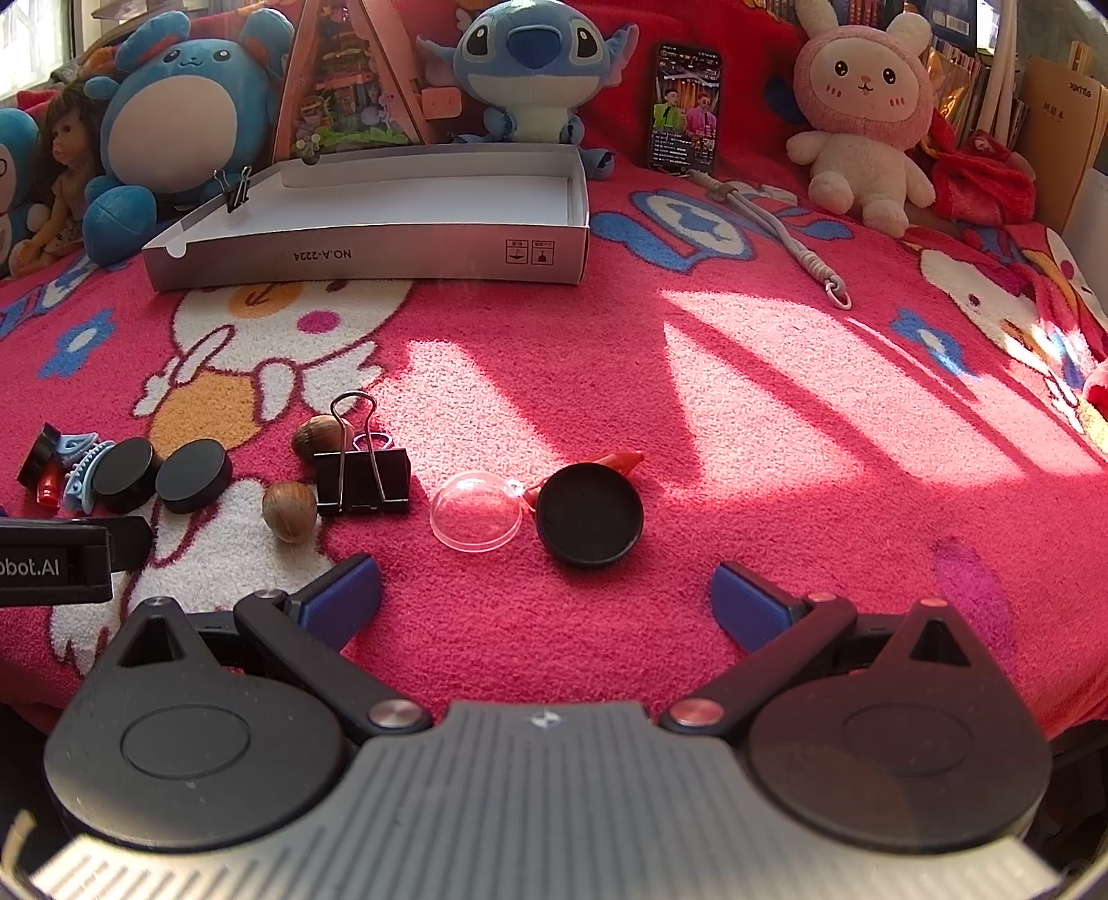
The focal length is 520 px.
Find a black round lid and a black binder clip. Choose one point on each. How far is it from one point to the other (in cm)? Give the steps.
Black round lid: at (586, 507), depth: about 16.0 cm
Black binder clip: at (367, 479), depth: about 16.7 cm
Difference in the image plane: about 7.4 cm
Depth difference = 16.7 - 16.0 = 0.7 cm
Total distance = sqrt(difference in the image plane^2 + depth difference^2) = sqrt(7.4^2 + 0.7^2) = 7.4 cm
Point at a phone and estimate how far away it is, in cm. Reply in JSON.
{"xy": [686, 73], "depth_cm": 45.3}
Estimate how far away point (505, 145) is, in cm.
41.9
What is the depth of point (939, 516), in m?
0.170
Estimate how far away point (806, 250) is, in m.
0.334
